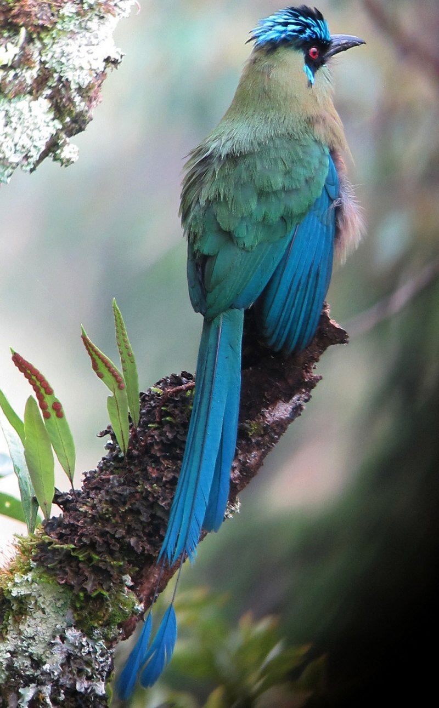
- Compute the depth of the green leaf @ (50,415) in camera coordinates.
Options: 426 millimeters | 600 millimeters | 843 millimeters
- 600 millimeters
- Camera-to-bird @ (252,257) range?
Options: 627 millimeters | 387 millimeters
- 627 millimeters
- Of the spot at pixel (213,368) and the spot at pixel (369,467), which lies nearer to the camera?
Options: the spot at pixel (213,368) | the spot at pixel (369,467)
- the spot at pixel (213,368)
- How far does the spot at pixel (254,437) lie from the point of view of this shot?
Options: 159 millimeters | 317 millimeters | 1253 millimeters | 630 millimeters
- 630 millimeters
